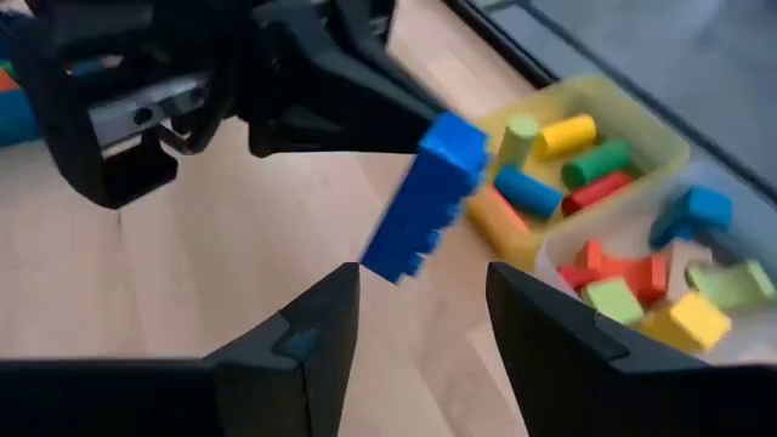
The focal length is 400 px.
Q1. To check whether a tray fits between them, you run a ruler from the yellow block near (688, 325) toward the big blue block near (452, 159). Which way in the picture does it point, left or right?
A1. Left.

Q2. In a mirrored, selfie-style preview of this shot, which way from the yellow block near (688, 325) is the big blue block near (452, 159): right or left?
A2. Right.

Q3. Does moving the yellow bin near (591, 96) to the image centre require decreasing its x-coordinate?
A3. Yes.

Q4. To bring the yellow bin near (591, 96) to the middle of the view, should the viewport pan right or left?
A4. Right.

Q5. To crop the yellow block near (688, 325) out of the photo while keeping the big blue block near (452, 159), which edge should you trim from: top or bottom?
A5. Bottom.

